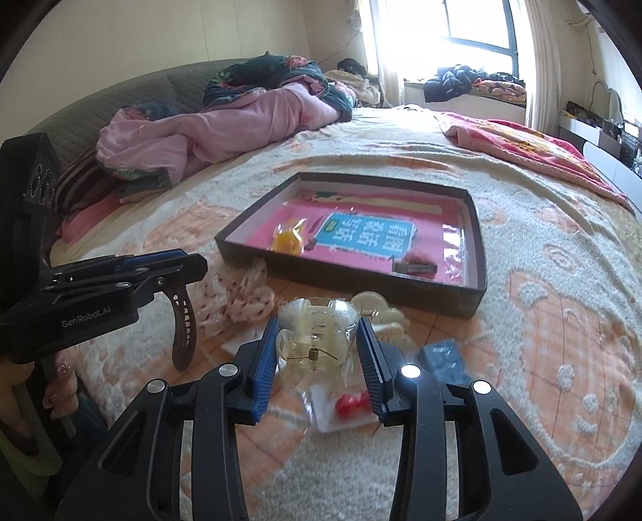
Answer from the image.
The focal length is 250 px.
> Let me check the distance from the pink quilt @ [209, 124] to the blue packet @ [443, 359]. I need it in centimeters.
~86.8 centimeters
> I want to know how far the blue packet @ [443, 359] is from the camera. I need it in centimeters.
~15.1 centimeters
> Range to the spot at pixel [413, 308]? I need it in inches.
~8.6 inches
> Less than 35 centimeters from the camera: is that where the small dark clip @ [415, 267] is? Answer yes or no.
Yes
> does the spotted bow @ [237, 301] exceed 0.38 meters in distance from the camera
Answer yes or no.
No
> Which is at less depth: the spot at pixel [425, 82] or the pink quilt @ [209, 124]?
The pink quilt @ [209, 124]
